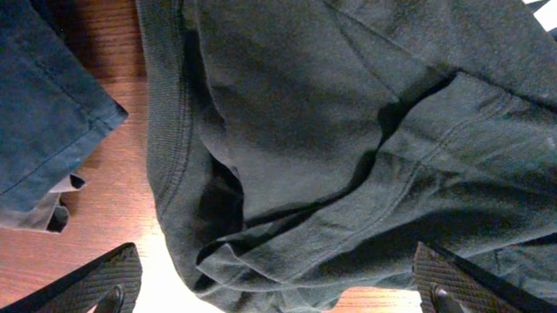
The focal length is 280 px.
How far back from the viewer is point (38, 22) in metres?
0.104

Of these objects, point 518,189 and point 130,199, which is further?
point 130,199

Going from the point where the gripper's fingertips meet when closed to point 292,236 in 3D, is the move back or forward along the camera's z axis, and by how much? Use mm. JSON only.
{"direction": "forward", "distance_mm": 40}

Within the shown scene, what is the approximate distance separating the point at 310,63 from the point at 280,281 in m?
0.107

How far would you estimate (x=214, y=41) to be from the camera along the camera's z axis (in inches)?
4.52

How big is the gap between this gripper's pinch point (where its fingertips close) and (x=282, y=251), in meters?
0.046

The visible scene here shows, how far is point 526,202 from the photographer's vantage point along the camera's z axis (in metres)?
0.123

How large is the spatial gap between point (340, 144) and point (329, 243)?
1.91 inches

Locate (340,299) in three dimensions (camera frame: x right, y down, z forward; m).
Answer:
(0.047, 0.109, 0.215)

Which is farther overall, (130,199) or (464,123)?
(130,199)

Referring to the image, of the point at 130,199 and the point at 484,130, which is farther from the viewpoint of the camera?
the point at 130,199

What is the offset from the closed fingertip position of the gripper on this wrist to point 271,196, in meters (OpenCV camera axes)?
(-0.003, -0.015, 0.038)

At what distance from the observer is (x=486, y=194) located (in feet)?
0.423

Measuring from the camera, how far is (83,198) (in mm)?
217

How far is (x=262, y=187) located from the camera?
0.425 feet

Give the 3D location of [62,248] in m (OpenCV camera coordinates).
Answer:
(-0.190, 0.080, 0.245)

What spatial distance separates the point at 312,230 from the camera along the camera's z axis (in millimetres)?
134

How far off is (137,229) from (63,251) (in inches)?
3.45

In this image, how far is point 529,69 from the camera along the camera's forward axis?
0.108 metres

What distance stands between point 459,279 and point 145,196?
19.6 cm

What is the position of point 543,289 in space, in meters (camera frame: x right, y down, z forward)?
(0.133, 0.067, 0.141)

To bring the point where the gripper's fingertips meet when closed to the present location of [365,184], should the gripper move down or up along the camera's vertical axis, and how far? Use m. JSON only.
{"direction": "up", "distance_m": 0.021}

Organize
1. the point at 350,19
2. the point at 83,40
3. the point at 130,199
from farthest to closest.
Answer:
the point at 130,199 → the point at 83,40 → the point at 350,19

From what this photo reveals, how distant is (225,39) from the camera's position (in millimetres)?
115

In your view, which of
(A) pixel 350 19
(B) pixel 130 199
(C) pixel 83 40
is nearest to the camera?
(A) pixel 350 19
